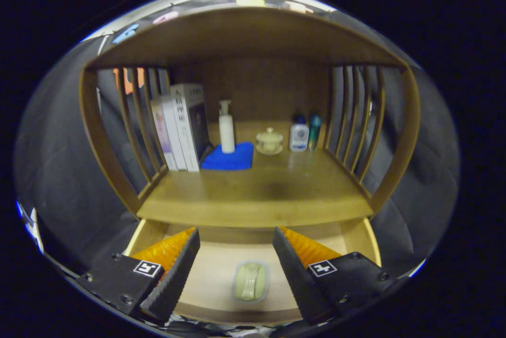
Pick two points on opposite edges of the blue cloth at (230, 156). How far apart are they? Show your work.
Actual size ≈ 13.8 cm
Endpoints: (205, 158), (252, 155)
Size in pixels = √((252 − 205)² + (158 − 155)²) = 47 px
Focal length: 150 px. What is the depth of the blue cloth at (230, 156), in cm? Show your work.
Depth = focal length × actual size / size in pixels = 150 × 13.8 / 47 = 44.0 cm
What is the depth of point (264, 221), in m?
0.248
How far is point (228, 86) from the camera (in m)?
0.394
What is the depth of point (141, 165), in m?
0.304
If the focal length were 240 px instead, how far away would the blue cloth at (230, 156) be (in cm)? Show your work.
Depth = focal length × actual size / size in pixels = 240 × 13.8 / 47 = 70.5 cm
